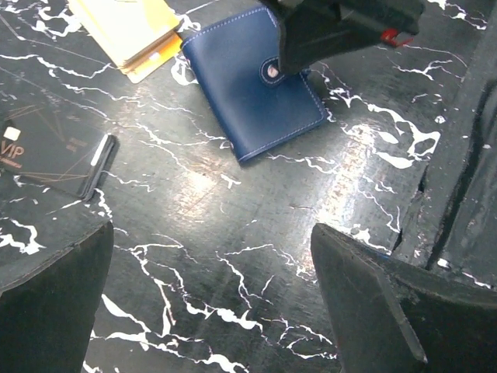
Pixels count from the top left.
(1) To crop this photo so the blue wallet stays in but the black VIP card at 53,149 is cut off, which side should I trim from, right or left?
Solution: left
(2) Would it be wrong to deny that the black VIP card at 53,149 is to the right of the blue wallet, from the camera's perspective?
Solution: no
